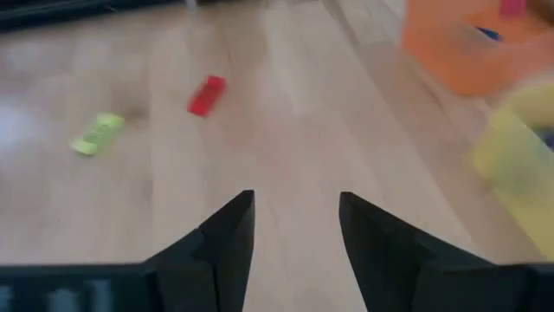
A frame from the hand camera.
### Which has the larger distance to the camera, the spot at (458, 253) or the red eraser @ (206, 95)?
The red eraser @ (206, 95)

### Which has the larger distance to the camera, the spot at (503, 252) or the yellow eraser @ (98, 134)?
The yellow eraser @ (98, 134)

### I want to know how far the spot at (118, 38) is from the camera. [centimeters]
About 35.1 centimeters

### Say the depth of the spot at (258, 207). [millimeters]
About 230 millimeters

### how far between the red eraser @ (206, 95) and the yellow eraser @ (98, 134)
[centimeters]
About 11.2 centimeters

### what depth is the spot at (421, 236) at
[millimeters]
About 68 millimeters

